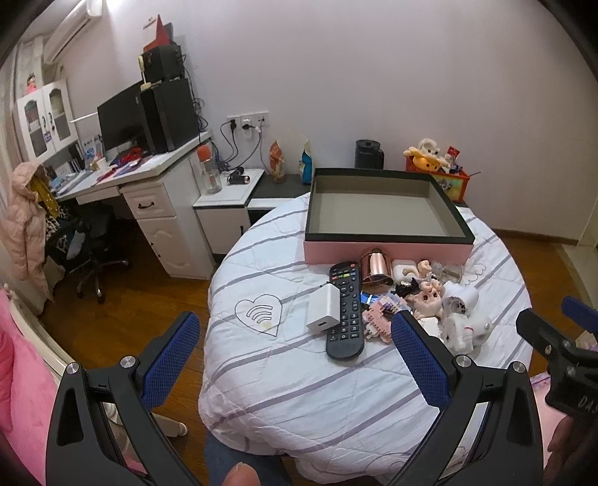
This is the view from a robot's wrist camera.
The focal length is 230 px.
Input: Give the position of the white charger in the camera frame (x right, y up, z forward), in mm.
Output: (38, -67, 272)
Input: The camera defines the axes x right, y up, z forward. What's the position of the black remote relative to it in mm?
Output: (58, -107, 246)
